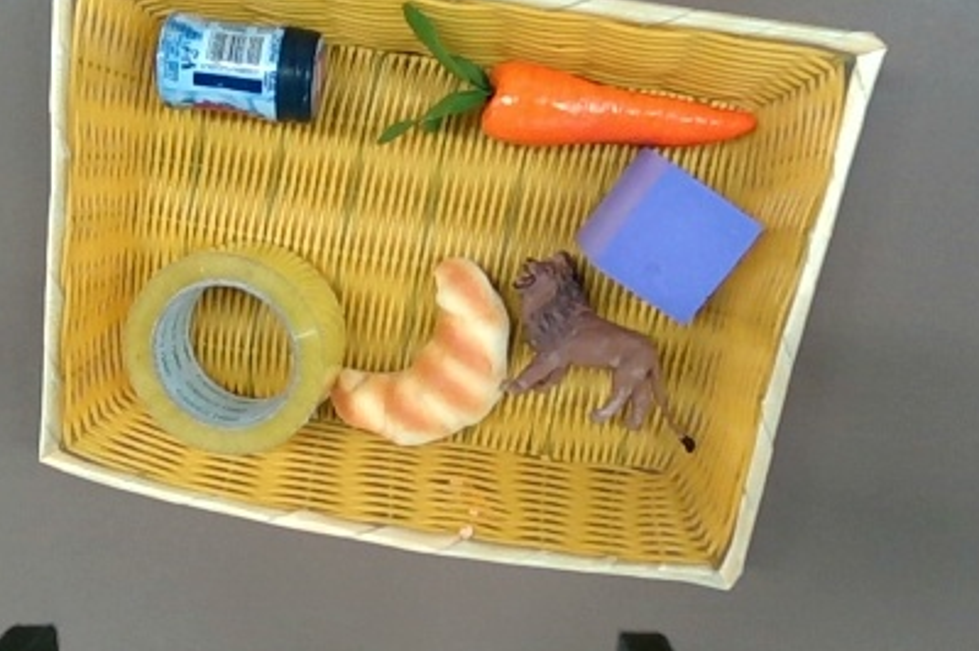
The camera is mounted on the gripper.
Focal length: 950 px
Query: Which side border of the image, left or right, has less space between it and the packing tape roll?
A. left
B. right
Result: A
Query: Putting the packing tape roll into the spot the striped croissant currently occupies means moving it which way in the image, right or left?
A. right
B. left
Result: A
Query: Could the robot's hand more easily wrap fully around the packing tape roll than around the brown basket @ (547, 488)?
A. yes
B. no
Result: A
Query: When carrying the packing tape roll past obstacles, does the arm need more clearance than with the brown basket @ (547, 488)?
A. no
B. yes
Result: A
